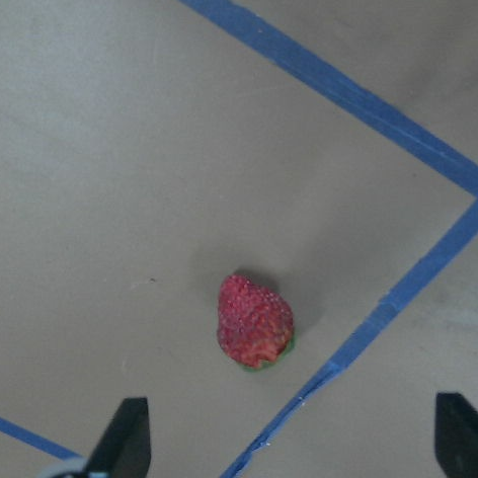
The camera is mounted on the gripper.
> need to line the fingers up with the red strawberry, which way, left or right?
Going by the photo, left.
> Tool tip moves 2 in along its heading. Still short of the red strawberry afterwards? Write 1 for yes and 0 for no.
0
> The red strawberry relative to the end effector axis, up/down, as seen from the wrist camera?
Moving 0.9 in up aligns it.
